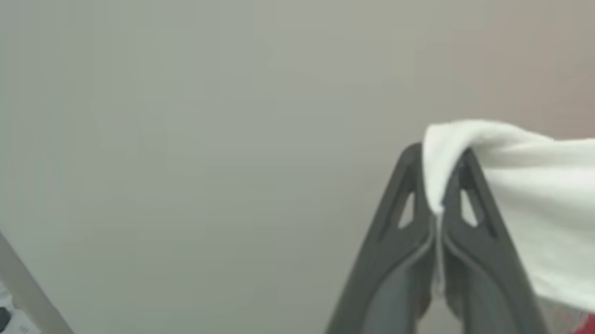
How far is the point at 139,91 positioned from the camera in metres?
0.345

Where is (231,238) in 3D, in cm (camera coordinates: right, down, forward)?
(-4.7, 5.2, 42.3)

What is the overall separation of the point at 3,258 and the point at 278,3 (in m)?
0.309

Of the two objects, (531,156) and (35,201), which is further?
(35,201)

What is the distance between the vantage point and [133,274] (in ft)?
1.509

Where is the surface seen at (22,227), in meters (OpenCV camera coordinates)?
(-0.195, 0.042, 0.434)

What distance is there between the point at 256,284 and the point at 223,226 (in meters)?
0.070

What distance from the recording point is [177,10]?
0.306 meters

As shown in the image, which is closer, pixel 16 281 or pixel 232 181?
pixel 232 181

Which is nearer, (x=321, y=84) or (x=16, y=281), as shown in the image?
(x=321, y=84)

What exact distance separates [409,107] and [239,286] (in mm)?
219

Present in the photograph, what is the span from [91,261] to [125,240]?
0.040 m

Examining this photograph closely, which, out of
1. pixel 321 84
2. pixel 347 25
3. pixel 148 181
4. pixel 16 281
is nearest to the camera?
pixel 347 25

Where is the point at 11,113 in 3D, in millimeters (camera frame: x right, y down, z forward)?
(-174, -35, 366)

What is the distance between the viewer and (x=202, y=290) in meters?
0.467

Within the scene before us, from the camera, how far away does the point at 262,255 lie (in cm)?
43.3

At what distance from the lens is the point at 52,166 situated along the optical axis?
0.392m

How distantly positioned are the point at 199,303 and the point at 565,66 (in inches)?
13.70

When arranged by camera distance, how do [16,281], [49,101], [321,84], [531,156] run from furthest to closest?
1. [16,281]
2. [49,101]
3. [321,84]
4. [531,156]

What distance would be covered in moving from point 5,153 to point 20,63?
76 millimetres

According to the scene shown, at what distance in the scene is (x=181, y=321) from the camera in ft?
1.627

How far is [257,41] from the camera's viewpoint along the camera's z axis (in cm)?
31.3

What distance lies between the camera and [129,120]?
1.181 ft
